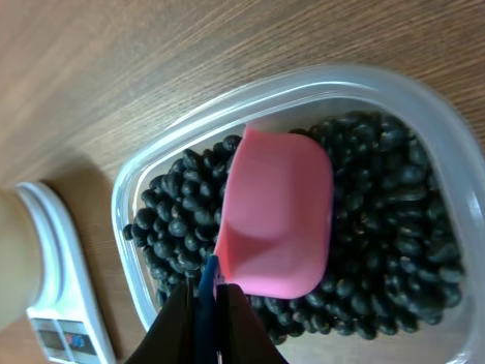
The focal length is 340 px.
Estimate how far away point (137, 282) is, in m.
0.183
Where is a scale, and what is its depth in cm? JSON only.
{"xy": [64, 315], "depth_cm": 36.2}
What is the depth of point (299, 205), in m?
0.127
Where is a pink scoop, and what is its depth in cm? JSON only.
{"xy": [271, 248], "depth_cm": 12.3}
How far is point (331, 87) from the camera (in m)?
0.103
